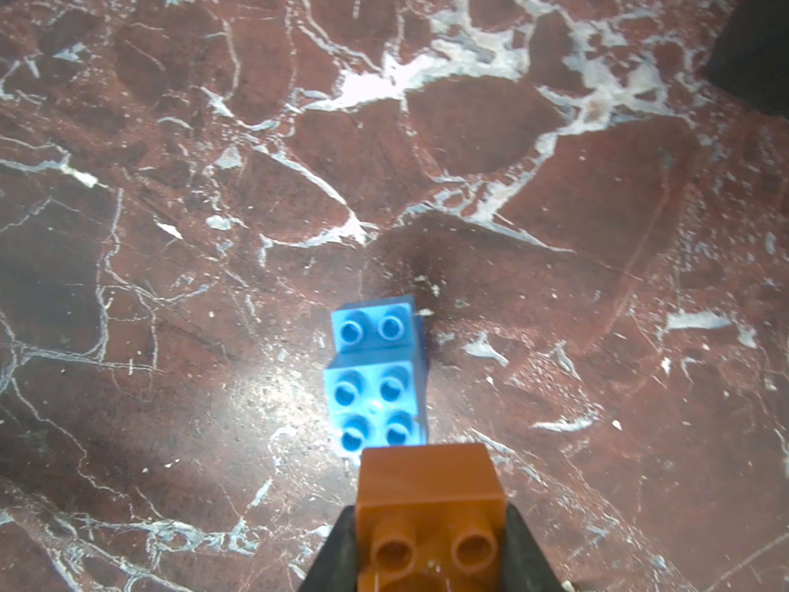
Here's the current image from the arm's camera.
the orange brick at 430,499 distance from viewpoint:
78 mm
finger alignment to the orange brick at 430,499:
0 mm to the right, then 20 mm up
